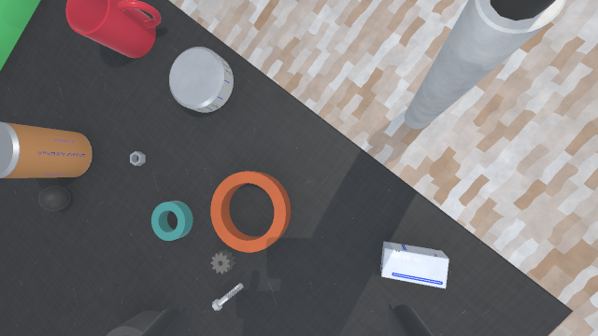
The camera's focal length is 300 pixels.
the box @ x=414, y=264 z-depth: 329 mm
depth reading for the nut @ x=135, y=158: 459 mm
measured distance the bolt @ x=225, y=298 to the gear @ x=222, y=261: 52 mm
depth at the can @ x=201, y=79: 398 mm
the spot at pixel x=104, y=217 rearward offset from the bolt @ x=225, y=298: 63 mm
